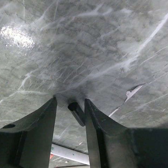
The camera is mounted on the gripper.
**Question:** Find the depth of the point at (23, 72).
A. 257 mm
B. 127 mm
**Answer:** B

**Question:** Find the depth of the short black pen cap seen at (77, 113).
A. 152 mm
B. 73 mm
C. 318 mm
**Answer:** A

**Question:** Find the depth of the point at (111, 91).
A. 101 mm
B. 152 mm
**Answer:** B

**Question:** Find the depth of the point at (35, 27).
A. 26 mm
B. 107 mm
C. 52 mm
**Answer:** B

